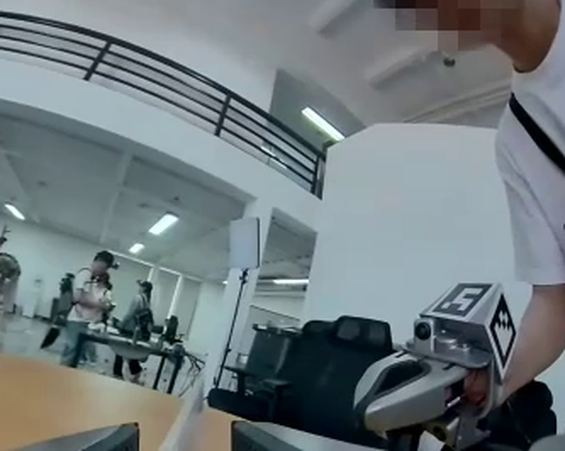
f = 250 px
(1) What's the z-distance of point <391, 197> from the camera?
A: 272 centimetres B: 471 centimetres C: 157 centimetres
Solution: A: 272 centimetres
(2) need distance point <61, 263> to point <201, 267>
A: 138 centimetres B: 31 centimetres C: 291 centimetres D: 66 centimetres
Solution: C: 291 centimetres
(3) Distance of point <117, 104> relative to point <391, 197>?
A: 26 centimetres B: 121 centimetres C: 55 centimetres D: 262 centimetres
Solution: D: 262 centimetres
(4) point <95, 404> vs point <61, 263>, which is further away
A: point <61, 263> B: point <95, 404>
Solution: A: point <61, 263>
(5) Quick one: point <163, 277> nearer the lens than point <117, 104>?
A: Yes B: No
Solution: B: No
